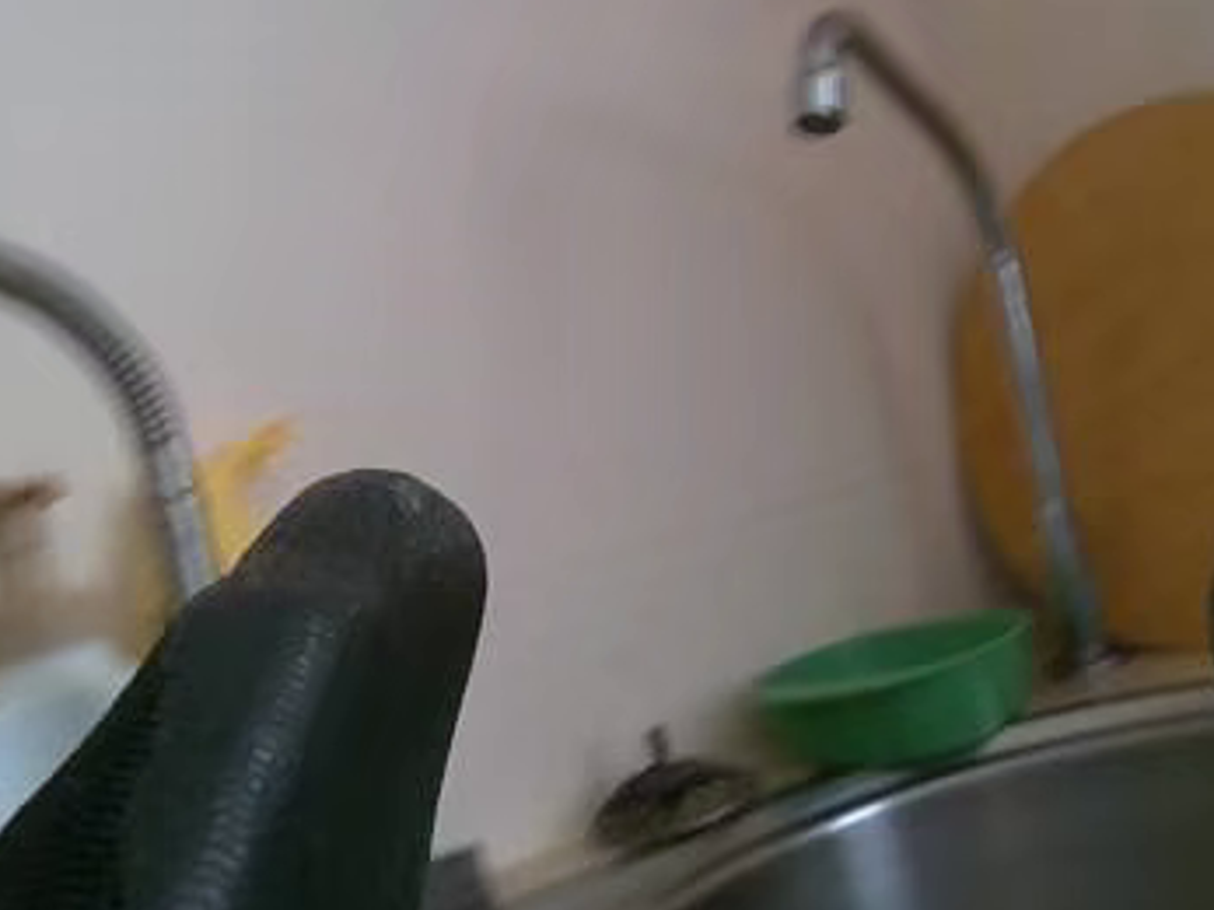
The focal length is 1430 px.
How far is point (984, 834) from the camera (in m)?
0.598
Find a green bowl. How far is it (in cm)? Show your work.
Position in the image: (918, 691)
Opposite edges: (768, 721), (1030, 673)
Size in pixels = √((1030 − 768)² + (721 − 673)²) = 266 px
Physical size ≈ 12.7 cm
Distance = focal length × physical size ÷ size in pixels = 1430 × 12.7 ÷ 266 = 68.3 cm
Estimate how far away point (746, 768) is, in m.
0.652
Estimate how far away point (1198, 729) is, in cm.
60.6
